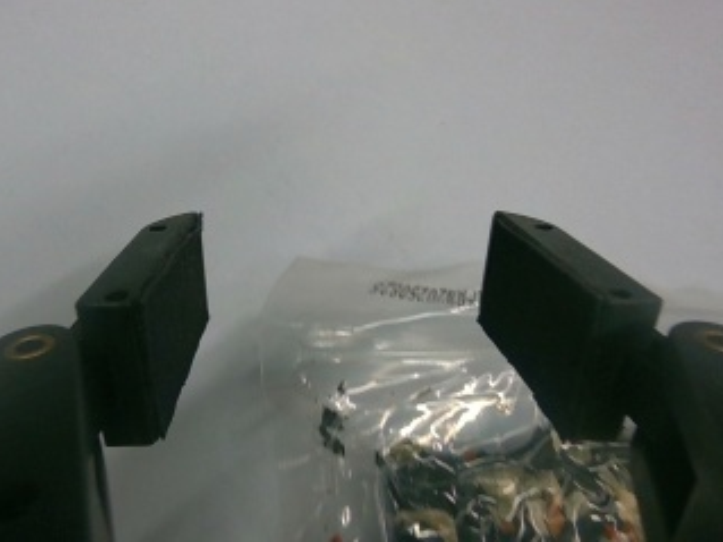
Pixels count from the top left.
(1) From the camera's viewpoint, is the spot at (617, 341) closer in than the spot at (434, 184)? Format: JSON
Solution: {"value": true}
(2) Let me know how far beyond the spot at (186, 259) the spot at (225, 39) sits along the viewing direction. [inches] Format: JSON
Solution: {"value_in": 3.0}
(3) Between the spot at (574, 470) and the spot at (676, 173), which is further from where the shot was taken? Format: JSON
Solution: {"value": "spot at (676, 173)"}
(4) What's the z-distance of the spot at (588, 418) from the camera, in inches? Format: JSON
Solution: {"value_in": 3.3}
